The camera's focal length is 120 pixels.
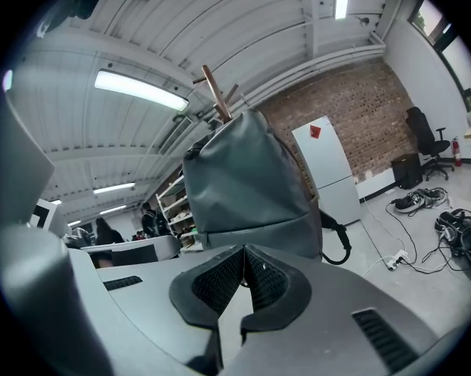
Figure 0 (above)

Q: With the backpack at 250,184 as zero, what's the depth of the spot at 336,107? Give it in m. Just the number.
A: 1.11
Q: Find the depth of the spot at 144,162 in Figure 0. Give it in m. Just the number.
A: 2.74
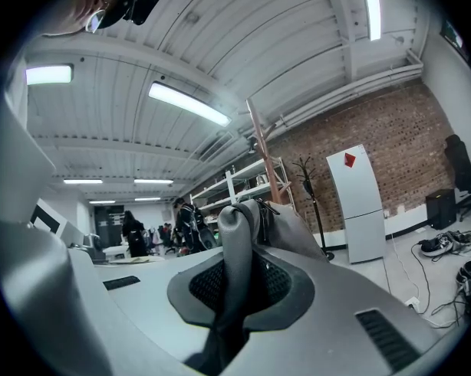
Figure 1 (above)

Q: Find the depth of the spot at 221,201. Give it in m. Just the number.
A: 2.63
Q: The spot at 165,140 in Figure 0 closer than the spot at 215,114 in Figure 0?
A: no
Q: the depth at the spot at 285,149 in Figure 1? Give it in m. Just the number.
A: 2.15
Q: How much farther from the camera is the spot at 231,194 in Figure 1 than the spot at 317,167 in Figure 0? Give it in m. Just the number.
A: 1.11
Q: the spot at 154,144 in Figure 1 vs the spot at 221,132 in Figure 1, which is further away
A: spot at 154,144 in Figure 1
